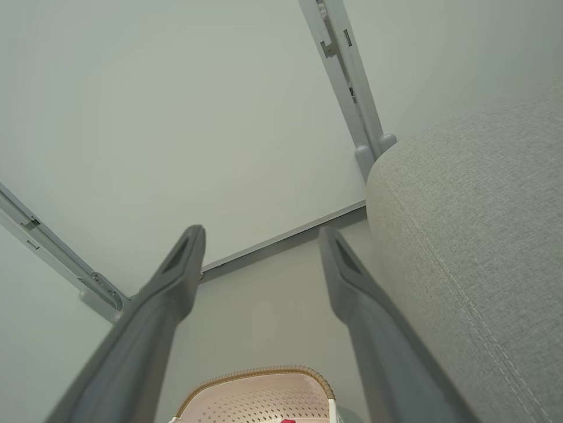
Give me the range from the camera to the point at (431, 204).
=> 34.3 centimetres
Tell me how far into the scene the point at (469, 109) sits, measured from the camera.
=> 44.3 centimetres
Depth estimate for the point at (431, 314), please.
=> 29.4 centimetres
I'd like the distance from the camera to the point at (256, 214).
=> 86.0 centimetres
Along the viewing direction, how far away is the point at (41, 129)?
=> 68.7 centimetres
